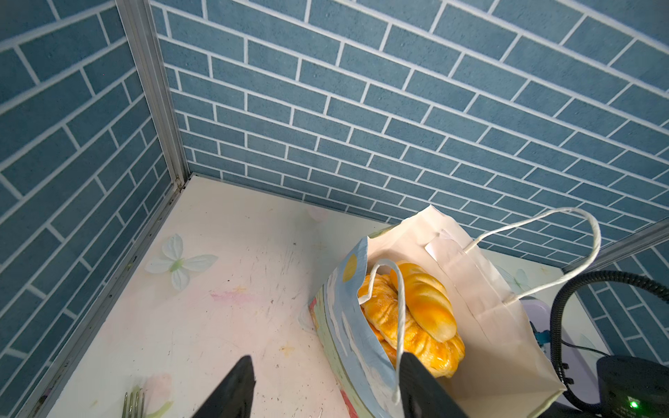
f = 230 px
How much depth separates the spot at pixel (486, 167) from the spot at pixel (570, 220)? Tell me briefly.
About 10.0 cm.
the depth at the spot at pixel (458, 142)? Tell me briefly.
48.7 cm from the camera.
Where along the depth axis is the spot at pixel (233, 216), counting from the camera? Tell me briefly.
The camera is 55.2 cm from the spot at pixel (233, 216).
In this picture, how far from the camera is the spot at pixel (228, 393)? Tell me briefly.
Roughly 7.2 cm.
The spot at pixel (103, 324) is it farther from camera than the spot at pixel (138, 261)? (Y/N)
N
